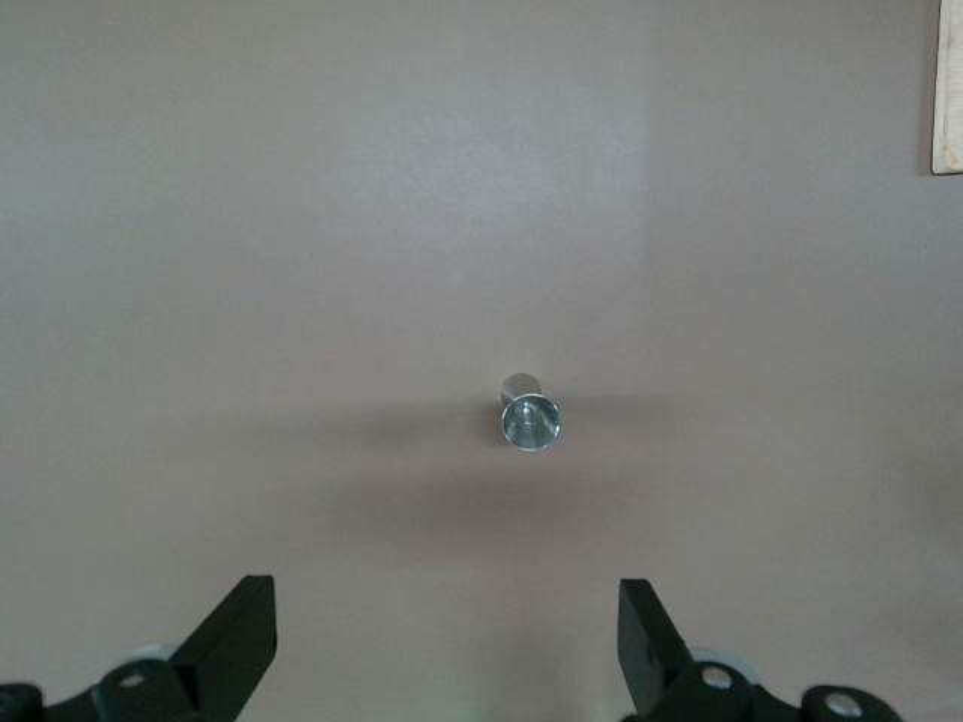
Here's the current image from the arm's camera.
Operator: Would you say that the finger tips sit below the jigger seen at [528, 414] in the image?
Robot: Yes.
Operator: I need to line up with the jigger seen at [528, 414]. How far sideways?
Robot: Right: 4 centimeters.
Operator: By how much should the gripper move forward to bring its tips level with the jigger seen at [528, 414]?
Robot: 32 centimeters.
